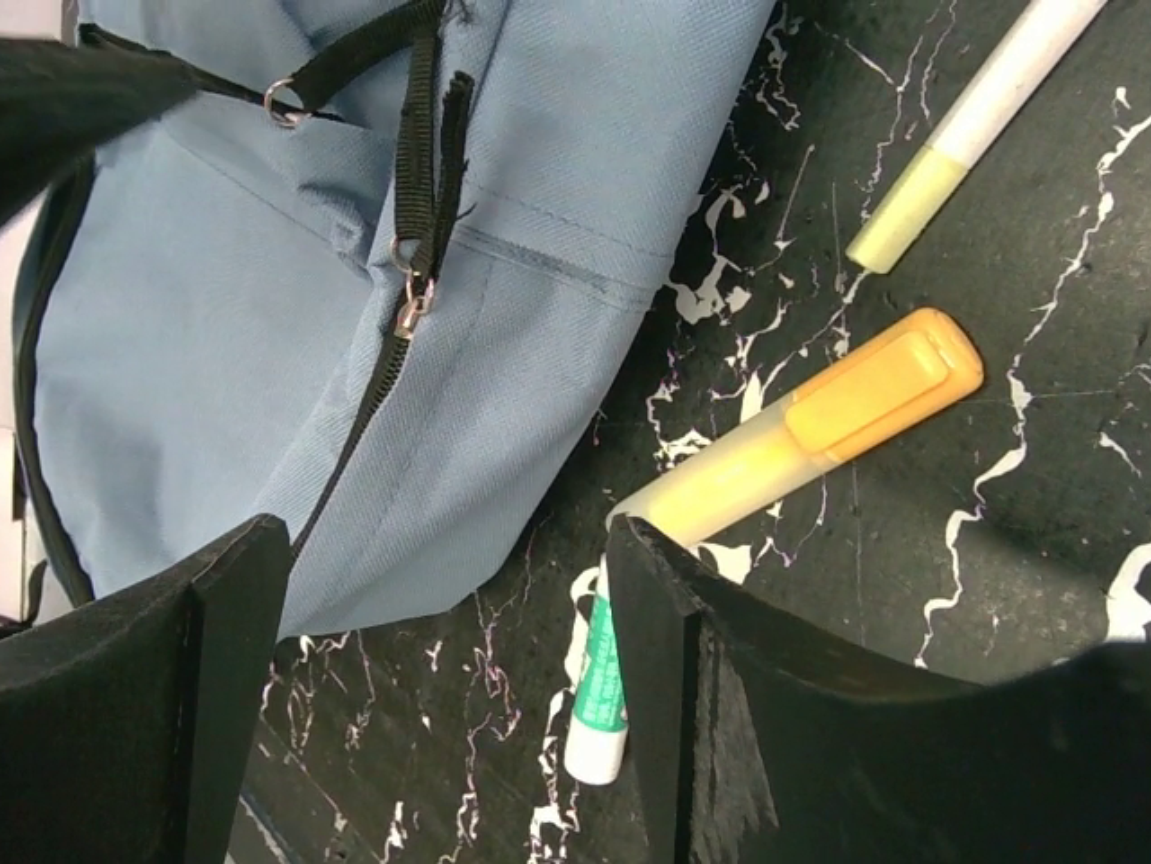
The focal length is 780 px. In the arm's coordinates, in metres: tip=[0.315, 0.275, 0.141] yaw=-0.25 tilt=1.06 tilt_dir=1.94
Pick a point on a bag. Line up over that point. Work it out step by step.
Bag: at (339, 386)
Going straight down, the gripper lands at: (727, 476)
Gap right in the image ≈ -0.067 m
Gap up in the image ≈ 0.026 m
Image right, in the arm's axes = (cos(yaw), sin(yaw)) = (cos(-0.25), sin(-0.25)) = (0.969, -0.247)
Image up, in the arm's axes = (-sin(yaw), cos(yaw)) = (0.247, 0.969)
Move = gap right * image right + gap up * image up = -0.067 * (0.969, -0.247) + 0.026 * (0.247, 0.969) = (-0.059, 0.042) m
Target = tip + move = (0.315, 0.275) + (-0.059, 0.042) = (0.256, 0.317) m
Distance to move = sqrt((-0.059)^2 + 0.042^2) = 0.072 m
Lined up to begin with (within 0.02 m)? 0.072 >= 0.02, so no
